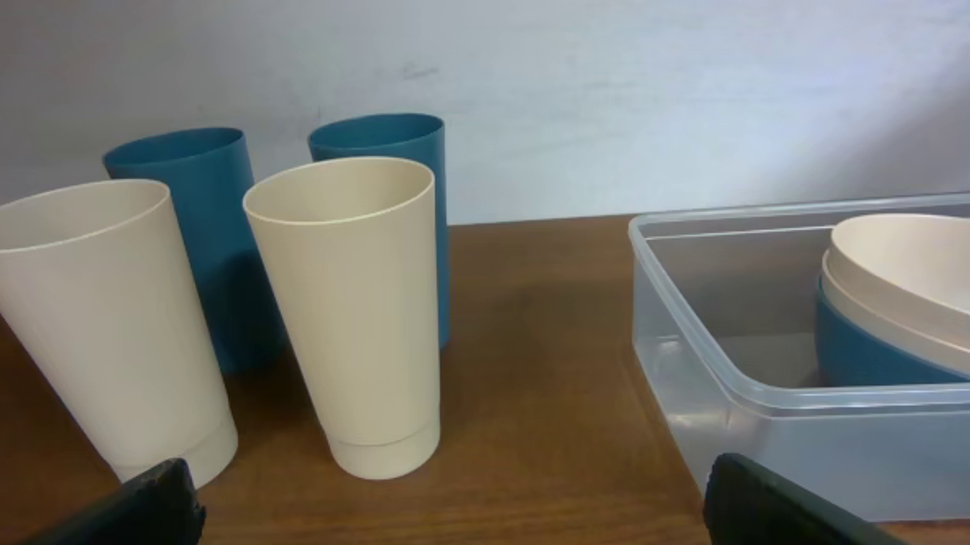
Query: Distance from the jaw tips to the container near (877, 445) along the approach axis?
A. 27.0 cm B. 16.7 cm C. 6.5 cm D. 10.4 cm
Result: D
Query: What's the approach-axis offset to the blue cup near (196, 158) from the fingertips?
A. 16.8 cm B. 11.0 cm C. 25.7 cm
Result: C
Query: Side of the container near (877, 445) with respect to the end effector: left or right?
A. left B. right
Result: B
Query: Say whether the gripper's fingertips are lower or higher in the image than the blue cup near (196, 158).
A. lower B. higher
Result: A
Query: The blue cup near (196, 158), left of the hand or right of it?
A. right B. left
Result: B
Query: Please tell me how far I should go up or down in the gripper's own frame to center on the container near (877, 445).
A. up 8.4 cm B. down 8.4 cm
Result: B
